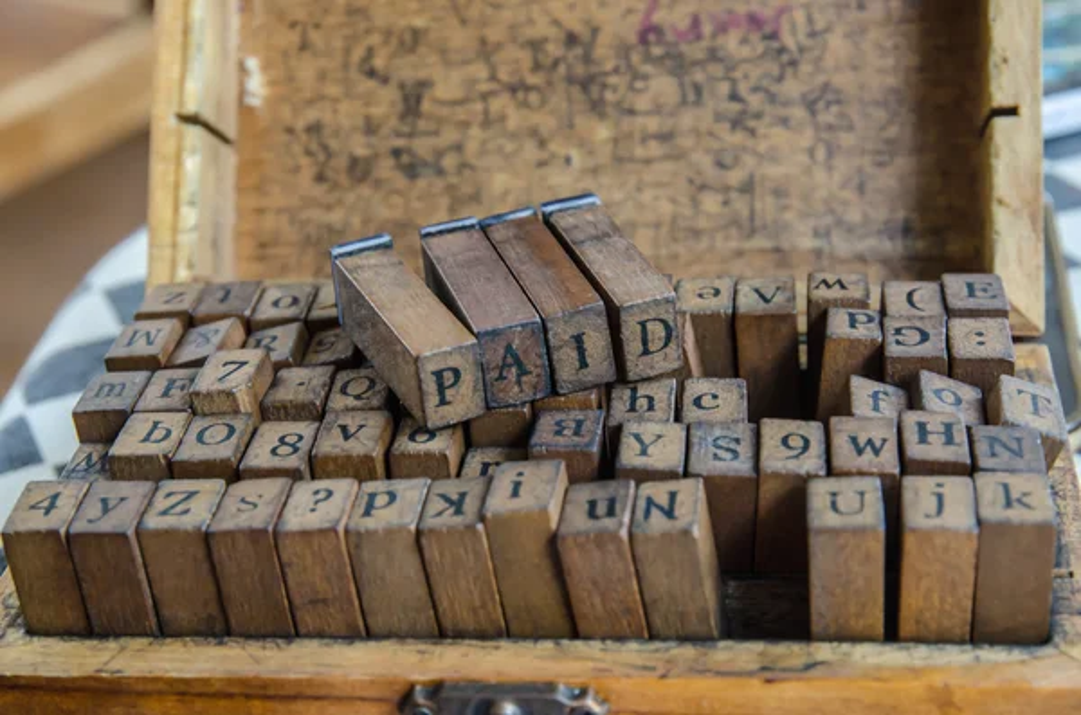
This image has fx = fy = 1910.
Physically, the wooden stamp block near column 408, row 334 is about 3.0 centimetres in length.
